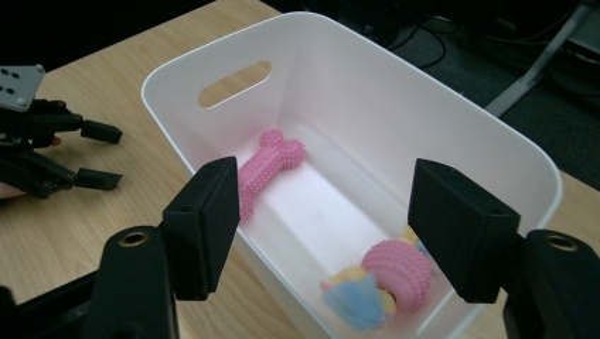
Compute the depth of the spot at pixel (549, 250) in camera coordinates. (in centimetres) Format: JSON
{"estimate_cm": 6.1}

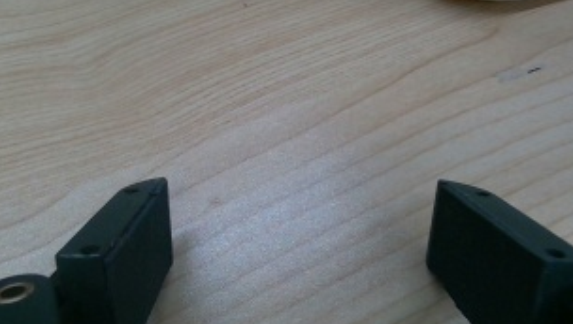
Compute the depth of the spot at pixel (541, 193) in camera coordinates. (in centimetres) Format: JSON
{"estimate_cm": 12.2}

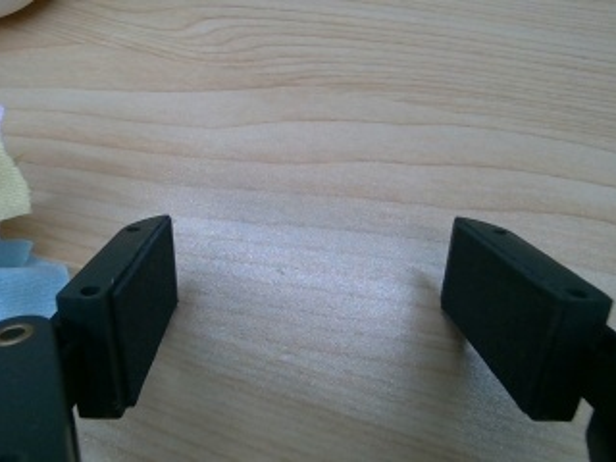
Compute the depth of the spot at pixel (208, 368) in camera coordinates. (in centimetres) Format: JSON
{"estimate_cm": 9.6}

